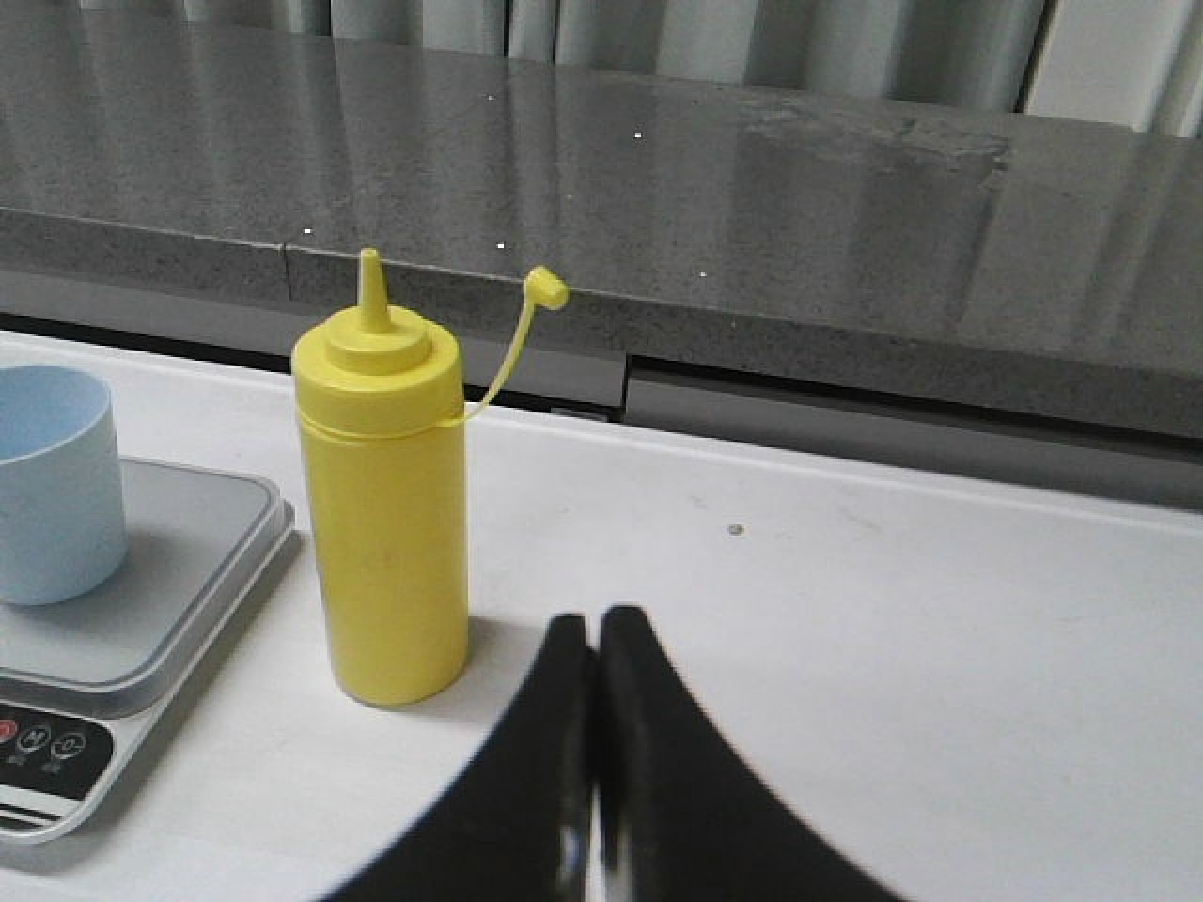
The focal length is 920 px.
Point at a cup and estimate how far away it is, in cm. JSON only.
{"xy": [61, 468], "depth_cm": 36.0}
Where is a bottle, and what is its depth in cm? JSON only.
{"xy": [378, 380], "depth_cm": 32.6}
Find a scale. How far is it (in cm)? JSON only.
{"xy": [94, 666], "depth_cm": 37.7}
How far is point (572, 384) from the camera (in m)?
0.621
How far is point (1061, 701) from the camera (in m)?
0.435
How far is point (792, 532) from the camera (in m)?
0.529
